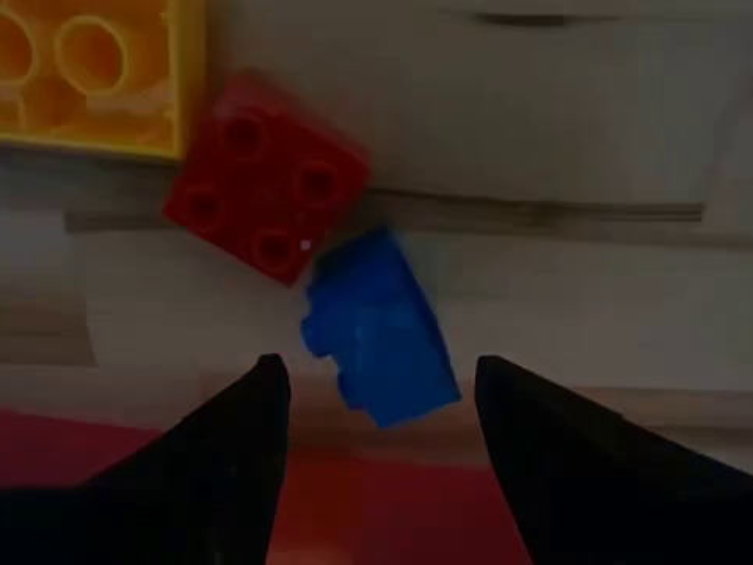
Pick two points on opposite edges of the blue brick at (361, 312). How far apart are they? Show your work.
Real size ~ 4.4 cm
Opposite edges: (329, 249), (414, 418)
Size in pixels = sqrt((414 - 329)**2 + (418 - 249)**2) = 189 px
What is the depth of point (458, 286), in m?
0.130
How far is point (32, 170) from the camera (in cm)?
11.9
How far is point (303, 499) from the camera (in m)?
0.140
